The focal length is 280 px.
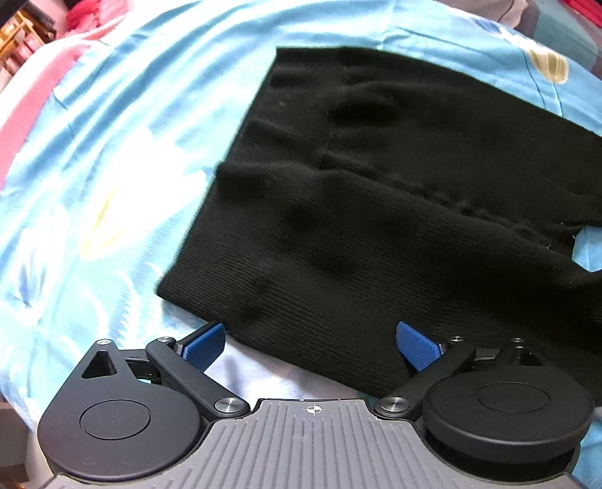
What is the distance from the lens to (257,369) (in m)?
0.168

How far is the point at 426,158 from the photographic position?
20.5 centimetres

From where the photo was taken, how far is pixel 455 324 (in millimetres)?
162

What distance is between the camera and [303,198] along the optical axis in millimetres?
181

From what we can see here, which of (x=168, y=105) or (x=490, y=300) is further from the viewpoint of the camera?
(x=168, y=105)

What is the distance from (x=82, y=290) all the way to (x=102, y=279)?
29 mm

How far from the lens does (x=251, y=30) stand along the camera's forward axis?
247 millimetres

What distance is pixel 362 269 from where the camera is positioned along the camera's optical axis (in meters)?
0.176

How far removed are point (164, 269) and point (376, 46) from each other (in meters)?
0.306

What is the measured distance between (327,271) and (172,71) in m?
0.293

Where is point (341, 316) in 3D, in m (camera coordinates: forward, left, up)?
(0.163, -0.017, -0.035)

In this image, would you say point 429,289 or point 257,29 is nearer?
point 429,289

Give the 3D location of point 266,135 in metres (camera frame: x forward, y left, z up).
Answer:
(0.215, 0.037, 0.101)

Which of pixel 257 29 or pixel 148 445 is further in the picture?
pixel 257 29

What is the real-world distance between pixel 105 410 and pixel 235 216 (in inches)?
6.29

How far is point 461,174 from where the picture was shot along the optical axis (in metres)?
0.198

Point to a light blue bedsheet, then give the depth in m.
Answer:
(113,150), 0.231 m

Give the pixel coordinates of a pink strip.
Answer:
[26,101]

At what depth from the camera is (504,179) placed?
19.2cm
